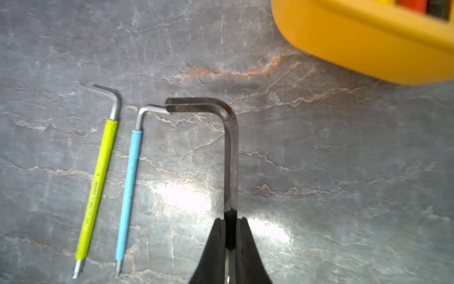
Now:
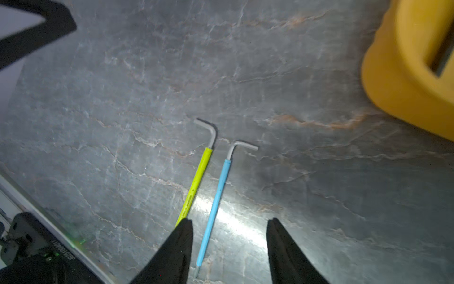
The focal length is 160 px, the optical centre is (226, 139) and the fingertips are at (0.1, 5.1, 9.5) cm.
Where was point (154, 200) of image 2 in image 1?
[56, 197]
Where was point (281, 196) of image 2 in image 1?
[202, 162]
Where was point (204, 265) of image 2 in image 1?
[128, 257]
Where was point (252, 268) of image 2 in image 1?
[181, 247]
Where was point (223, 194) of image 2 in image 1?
[138, 172]
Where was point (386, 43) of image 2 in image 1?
out of view
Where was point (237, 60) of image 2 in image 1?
[134, 3]
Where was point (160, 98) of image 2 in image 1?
[41, 64]
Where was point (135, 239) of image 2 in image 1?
[39, 248]
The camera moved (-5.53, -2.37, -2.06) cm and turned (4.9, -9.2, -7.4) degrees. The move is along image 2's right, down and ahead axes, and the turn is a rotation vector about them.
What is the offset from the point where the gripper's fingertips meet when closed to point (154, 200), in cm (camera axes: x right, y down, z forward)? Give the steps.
Same point in image 1: (56, 197)
Lens distortion: small
With the camera's turn undone = (56, 197) rotated by (-4.9, 9.2, 7.4) degrees = (94, 185)
Shift in x = 94 - 154 = -60 px
Pixels from centre = 94 - 226 = -132 px
Depth = (focal length * move right - pixels from centre * move ahead) / shift = (160 * (-5.53) - (-132) * (-2.06)) / (-60) = (-884.8 - 271.92) / (-60) = -1156.72 / (-60) = 19.3 cm
Right of the camera ~ -8.7 cm
Down from the camera ~ 6.9 cm
From the fingertips = (right, down, depth) - fingertips = (-8.7, 6.9, 19.3) - (0.1, 5.1, 9.5) = (-8.8, 1.8, 9.8) cm
If I closed now, would that point be between the fingertips? no
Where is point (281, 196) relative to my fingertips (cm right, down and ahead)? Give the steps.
Same point in image 1: (202, 162)
Lens distortion: small
With the camera's turn undone = (202, 162) rotated by (-4.9, 9.2, 7.4) degrees = (224, 174)
Shift in x = 224 - 281 = -57 px
Pixels from centre = 224 - 226 = -2 px
Depth = (focal length * move right - pixels from centre * move ahead) / shift = (160 * (-5.53) - (-2) * (-2.06)) / (-57) = (-884.8 - 4.12) / (-57) = -888.92 / (-57) = 15.6 cm
Right of the camera ~ 5.3 cm
Down from the camera ~ 5.2 cm
From the fingertips = (right, down, depth) - fingertips = (5.3, 5.2, 15.6) - (0.1, 5.1, 9.5) = (5.2, 0.1, 6.1) cm
If I closed now, would that point be between the fingertips? no
